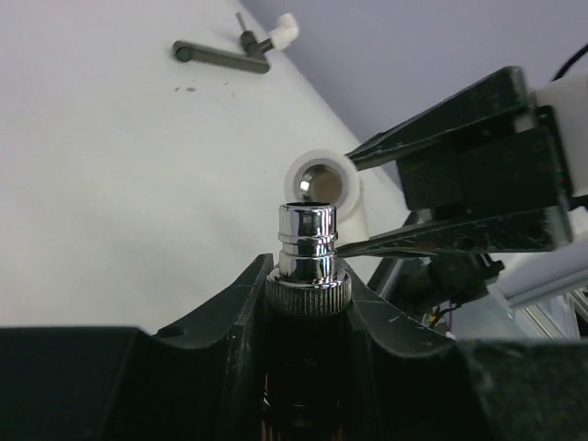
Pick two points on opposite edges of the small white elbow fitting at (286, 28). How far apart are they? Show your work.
True size ~ 6.1 cm
Edge pixels: (272, 43), (295, 20)
Size in pixels = sqrt((295 - 272)**2 + (43 - 20)**2) = 33 px
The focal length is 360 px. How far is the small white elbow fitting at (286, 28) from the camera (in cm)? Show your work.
Depth = focal length * true size / size in pixels = 360 * 6.1 / 33 = 66.5 cm
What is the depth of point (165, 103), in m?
0.480
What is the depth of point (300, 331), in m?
0.099
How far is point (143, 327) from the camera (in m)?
0.316
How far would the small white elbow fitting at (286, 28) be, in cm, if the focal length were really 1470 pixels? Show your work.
Depth = focal length * true size / size in pixels = 1470 * 6.1 / 33 = 271.7 cm
